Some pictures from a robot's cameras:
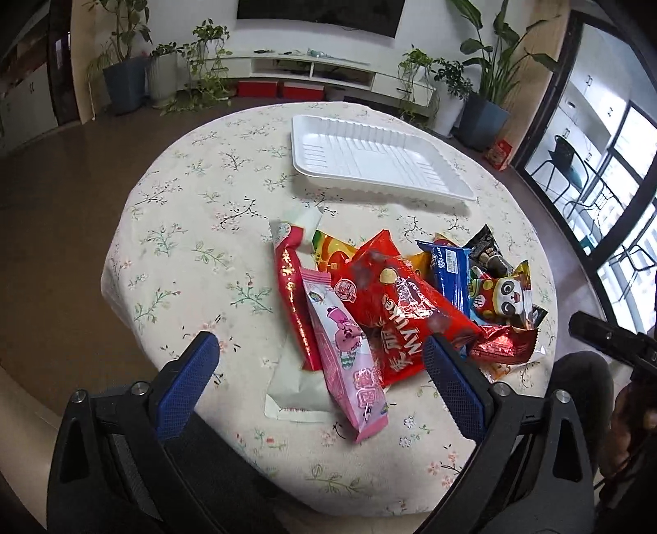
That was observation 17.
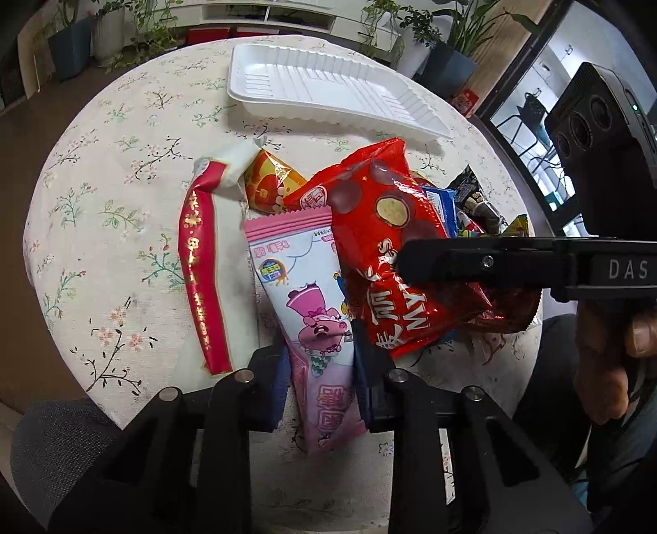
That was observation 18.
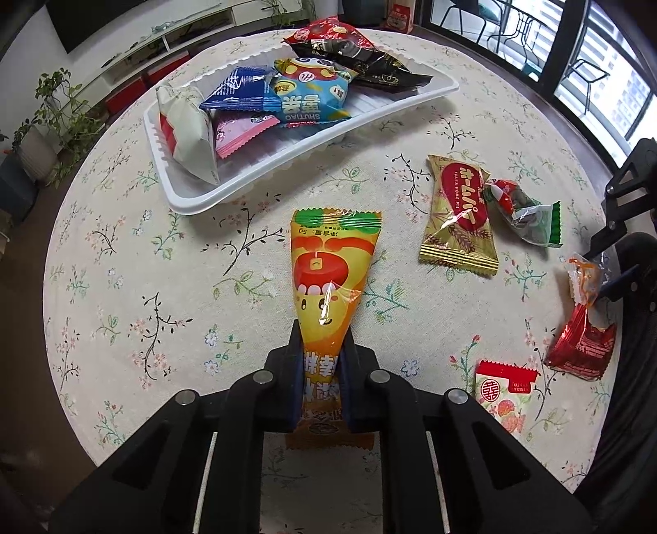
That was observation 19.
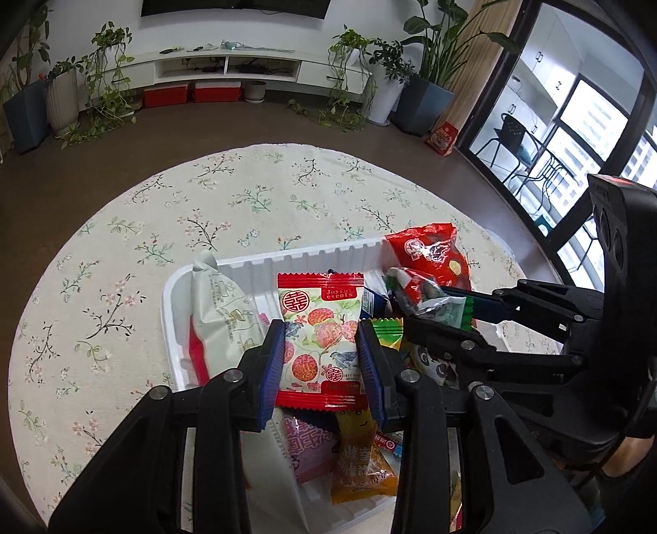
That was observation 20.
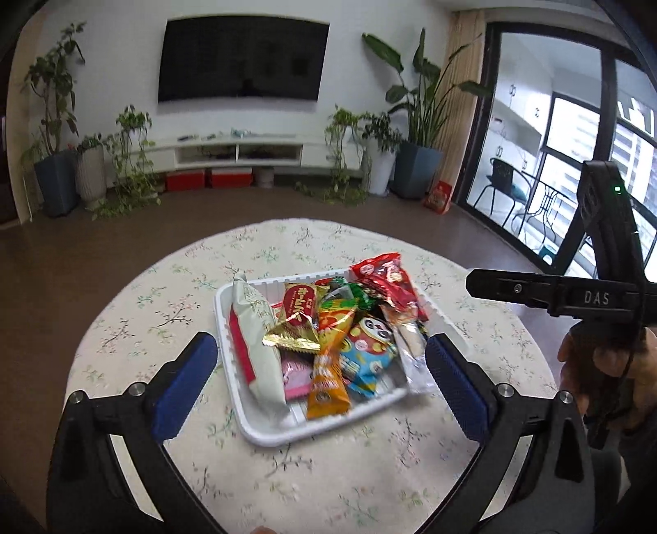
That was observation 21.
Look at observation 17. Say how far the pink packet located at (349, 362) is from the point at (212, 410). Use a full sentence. The Euclidean distance from the pink packet located at (349, 362) to the point at (212, 410) measures 9.8 cm.
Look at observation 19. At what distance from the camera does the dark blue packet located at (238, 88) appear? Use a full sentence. Looking through the camera, the dark blue packet located at (238, 88) is about 14.5 cm away.
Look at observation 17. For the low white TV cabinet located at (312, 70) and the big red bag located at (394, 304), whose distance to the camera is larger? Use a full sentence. Of the low white TV cabinet located at (312, 70) and the big red bag located at (394, 304), the more remote from the camera is the low white TV cabinet.
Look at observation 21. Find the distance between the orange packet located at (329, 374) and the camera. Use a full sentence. The z-distance from the camera to the orange packet located at (329, 374) is 18.3 cm.
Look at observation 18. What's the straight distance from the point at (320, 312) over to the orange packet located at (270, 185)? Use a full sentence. The real-world distance between the point at (320, 312) and the orange packet located at (270, 185) is approximately 8.8 cm.
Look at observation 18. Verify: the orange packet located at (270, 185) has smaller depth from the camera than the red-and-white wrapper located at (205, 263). No
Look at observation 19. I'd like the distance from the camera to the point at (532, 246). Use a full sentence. The point at (532, 246) appears at a camera distance of 13.6 cm.
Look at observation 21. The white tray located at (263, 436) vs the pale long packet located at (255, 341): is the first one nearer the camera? Yes
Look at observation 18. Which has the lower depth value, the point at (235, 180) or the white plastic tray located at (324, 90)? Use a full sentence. Weighing the point at (235, 180) against the white plastic tray located at (324, 90) for camera distance, the nearer is the point at (235, 180).
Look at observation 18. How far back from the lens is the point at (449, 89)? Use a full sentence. The point at (449, 89) lies at roughly 169.3 cm from the camera.
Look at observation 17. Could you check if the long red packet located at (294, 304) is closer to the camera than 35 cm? Yes
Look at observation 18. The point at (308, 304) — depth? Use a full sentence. Measured from the camera, the point at (308, 304) is 9.1 cm away.
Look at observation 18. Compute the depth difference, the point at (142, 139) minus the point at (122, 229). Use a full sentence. The extra depth of the point at (142, 139) over the point at (122, 229) is 3.5 cm.
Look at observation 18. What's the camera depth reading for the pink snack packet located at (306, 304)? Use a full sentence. From the lens, the pink snack packet located at (306, 304) is about 9.1 cm away.
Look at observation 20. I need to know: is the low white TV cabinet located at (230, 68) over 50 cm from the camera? Yes
